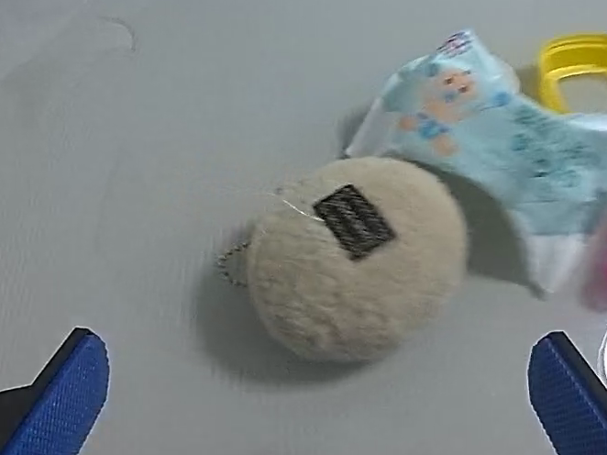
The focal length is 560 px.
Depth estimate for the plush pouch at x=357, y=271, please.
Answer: 17.0cm
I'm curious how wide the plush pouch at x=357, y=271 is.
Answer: 7.7cm
